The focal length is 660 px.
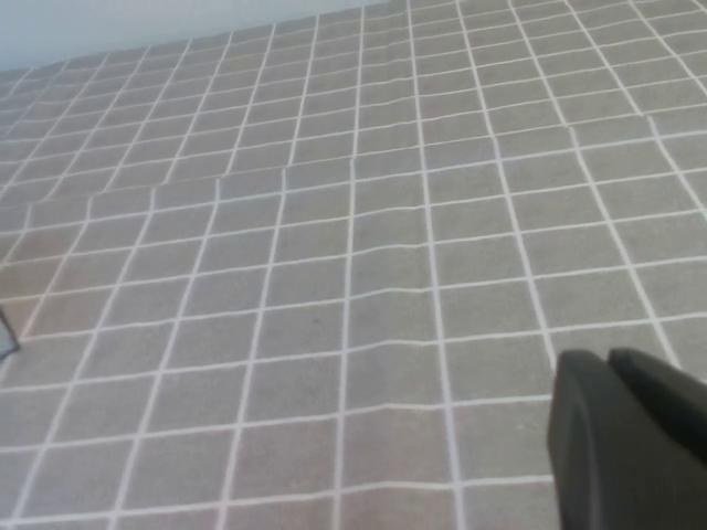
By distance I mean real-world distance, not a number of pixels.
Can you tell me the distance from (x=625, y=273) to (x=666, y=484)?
28.1 centimetres

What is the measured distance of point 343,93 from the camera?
568 millimetres

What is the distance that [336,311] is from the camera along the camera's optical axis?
1.165 feet

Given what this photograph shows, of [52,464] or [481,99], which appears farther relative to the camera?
[481,99]

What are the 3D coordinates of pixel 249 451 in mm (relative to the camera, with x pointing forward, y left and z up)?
(295, 42, -79)

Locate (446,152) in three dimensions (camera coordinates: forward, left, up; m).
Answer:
(0.462, -0.071, 0.083)

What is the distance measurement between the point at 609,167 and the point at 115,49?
58.2 cm

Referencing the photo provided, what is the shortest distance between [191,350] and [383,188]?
17.0 centimetres

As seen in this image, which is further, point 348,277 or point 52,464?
point 348,277

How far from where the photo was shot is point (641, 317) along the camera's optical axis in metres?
0.315

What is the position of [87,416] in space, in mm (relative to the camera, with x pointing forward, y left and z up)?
(330, 126, -71)

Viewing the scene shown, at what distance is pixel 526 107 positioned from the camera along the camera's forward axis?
491 mm

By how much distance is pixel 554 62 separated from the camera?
1.777ft

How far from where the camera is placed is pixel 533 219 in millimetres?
387

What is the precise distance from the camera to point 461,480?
0.870ft

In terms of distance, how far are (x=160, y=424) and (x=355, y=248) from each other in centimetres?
15.0

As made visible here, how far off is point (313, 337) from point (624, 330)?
0.150 meters

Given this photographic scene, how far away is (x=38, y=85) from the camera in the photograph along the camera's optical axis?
2.354 feet

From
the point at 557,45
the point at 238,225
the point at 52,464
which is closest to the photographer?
the point at 52,464

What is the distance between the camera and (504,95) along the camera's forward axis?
513 mm

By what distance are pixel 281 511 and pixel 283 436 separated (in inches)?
1.45

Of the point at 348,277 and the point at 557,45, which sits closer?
the point at 348,277

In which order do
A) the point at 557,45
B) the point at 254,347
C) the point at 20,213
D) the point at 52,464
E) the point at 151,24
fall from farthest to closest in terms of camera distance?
the point at 151,24
the point at 557,45
the point at 20,213
the point at 254,347
the point at 52,464
